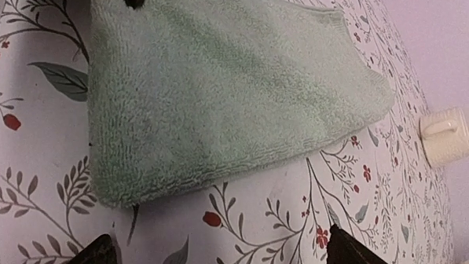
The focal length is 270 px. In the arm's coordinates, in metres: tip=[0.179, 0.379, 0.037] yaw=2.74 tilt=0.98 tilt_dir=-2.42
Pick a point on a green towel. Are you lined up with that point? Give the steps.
Green towel: at (221, 79)
Where the gripper would land, going straight down: (189, 244)
Error right in the picture ≈ 0.015 m
Error up in the picture ≈ 0.089 m
Picture right, in the arm's axes = (cos(yaw), sin(yaw)) = (cos(2.74), sin(2.74)) = (-0.920, 0.391)
Picture up, in the arm's axes = (-sin(yaw), cos(yaw)) = (-0.391, -0.920)
Move = error right × picture right + error up × picture up = 0.015 × (-0.920, 0.391) + 0.089 × (-0.391, -0.920) = (-0.049, -0.076) m
Target = tip + move = (0.179, 0.379) + (-0.049, -0.076) = (0.130, 0.303) m
Distance to move = √((-0.049)² + (-0.076)²) = 0.090 m
Lined up (within 0.02 m)? 0.090 ≥ 0.02, so no
